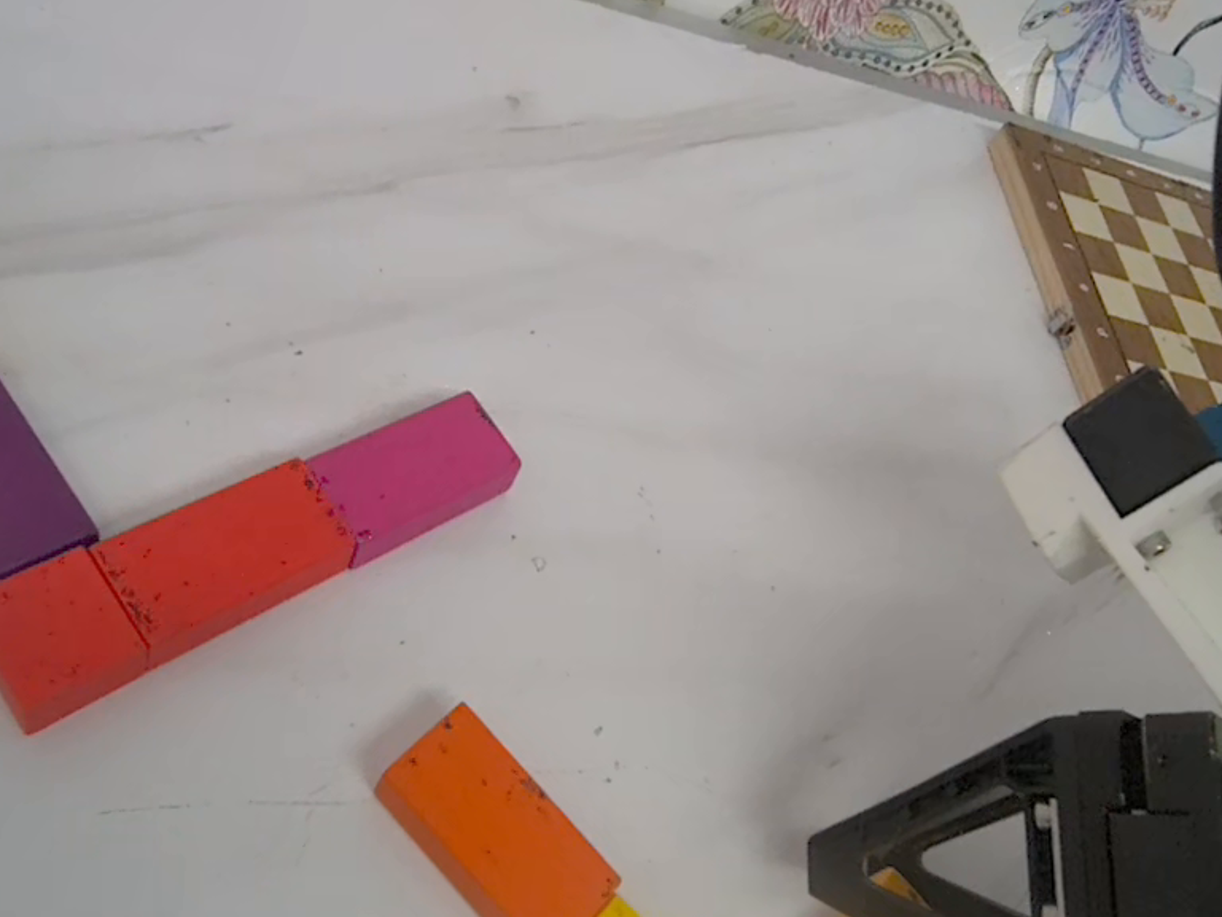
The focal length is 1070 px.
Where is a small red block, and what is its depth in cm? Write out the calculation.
Location: (54, 636)
Endpoints: (18, 571), (92, 701)
Span in pixels = √((92 − 18)² + (701 − 571)²) = 150 px
Physical span ≈ 3.3 cm
Distance from the camera = focal length × physical span ÷ span in pixels = 1070 × 3.3 ÷ 150 = 23.5 cm
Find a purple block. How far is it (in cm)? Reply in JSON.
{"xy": [0, 502], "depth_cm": 25.7}
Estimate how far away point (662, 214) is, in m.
0.429
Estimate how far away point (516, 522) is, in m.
0.330
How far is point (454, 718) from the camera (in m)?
0.274
